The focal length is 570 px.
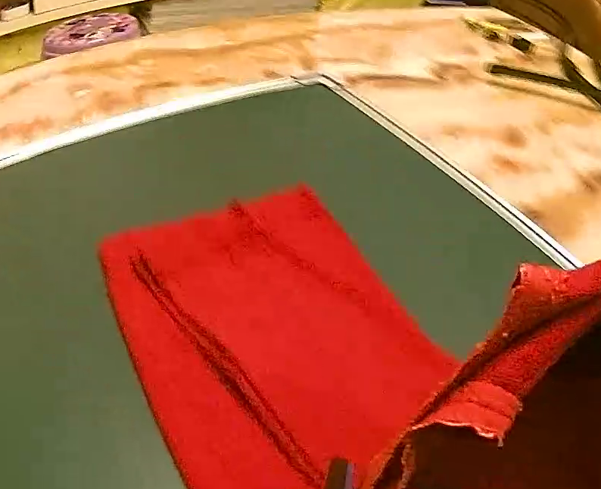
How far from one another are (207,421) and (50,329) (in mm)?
125

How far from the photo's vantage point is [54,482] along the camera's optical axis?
25.3 cm

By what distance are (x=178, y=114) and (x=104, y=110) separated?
0.099 metres

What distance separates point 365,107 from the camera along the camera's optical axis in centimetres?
58.0

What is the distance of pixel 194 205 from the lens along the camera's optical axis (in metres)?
0.428

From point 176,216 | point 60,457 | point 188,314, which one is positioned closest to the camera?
point 60,457

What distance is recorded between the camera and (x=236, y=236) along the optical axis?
1.321ft

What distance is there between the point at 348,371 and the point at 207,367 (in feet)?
0.270

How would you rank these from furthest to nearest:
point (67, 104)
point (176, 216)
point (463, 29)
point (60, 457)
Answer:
point (463, 29) → point (67, 104) → point (176, 216) → point (60, 457)

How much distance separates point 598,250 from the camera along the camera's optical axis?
45.0 cm

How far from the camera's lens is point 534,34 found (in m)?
0.940

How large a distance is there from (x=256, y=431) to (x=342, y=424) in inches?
1.83

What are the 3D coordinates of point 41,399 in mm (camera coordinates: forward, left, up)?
(290, 151, -83)

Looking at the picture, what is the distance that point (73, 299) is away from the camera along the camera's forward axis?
0.350 meters

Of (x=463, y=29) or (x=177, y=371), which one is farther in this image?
(x=463, y=29)

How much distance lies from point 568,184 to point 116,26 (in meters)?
1.239

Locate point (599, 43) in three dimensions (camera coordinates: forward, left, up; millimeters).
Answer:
(1469, -883, 650)

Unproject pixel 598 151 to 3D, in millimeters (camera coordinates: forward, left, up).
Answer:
(601, -350, 123)

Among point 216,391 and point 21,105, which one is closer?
point 216,391

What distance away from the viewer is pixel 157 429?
0.925 ft

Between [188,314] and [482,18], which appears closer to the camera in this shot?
[188,314]

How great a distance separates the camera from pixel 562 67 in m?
0.818

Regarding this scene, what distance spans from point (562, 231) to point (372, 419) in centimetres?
28.2
